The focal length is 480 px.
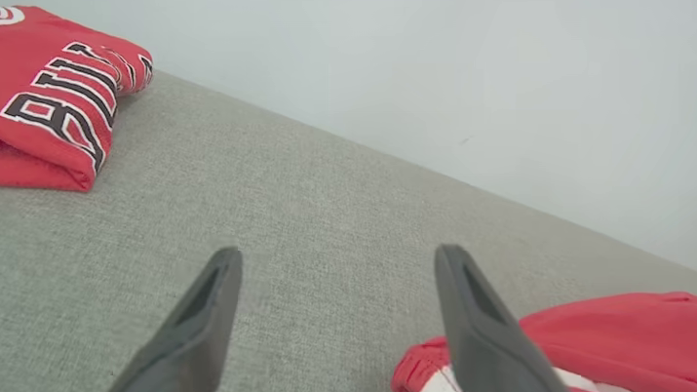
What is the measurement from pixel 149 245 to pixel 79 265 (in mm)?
36

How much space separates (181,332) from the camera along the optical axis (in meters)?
0.082

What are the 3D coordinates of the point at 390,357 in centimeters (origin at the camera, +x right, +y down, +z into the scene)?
(2.2, 8.4, 24.0)

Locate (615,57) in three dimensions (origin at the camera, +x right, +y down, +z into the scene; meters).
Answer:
(0.341, -0.177, 0.630)

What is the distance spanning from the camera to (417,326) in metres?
0.267

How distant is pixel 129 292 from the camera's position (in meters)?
0.215

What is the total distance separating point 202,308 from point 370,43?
22.31 inches

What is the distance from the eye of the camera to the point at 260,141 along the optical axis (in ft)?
1.276

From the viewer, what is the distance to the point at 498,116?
66.0cm

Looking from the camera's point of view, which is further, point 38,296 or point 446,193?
point 446,193

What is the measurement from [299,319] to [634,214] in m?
0.676

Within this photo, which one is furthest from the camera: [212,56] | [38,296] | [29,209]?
[212,56]

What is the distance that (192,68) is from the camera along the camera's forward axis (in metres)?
0.617

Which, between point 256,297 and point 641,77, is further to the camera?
point 641,77

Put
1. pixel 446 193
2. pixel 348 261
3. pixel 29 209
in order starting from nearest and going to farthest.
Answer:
pixel 29 209 → pixel 348 261 → pixel 446 193

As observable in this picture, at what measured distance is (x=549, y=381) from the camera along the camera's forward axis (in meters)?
0.072

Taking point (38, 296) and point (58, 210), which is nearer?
point (38, 296)

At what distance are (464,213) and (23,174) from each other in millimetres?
326

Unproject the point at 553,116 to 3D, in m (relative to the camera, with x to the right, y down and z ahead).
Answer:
(0.277, -0.106, 0.662)

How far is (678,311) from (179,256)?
0.300 m

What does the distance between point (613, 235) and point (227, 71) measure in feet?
2.044

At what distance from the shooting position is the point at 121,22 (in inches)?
23.25

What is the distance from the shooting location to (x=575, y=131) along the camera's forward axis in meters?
0.672
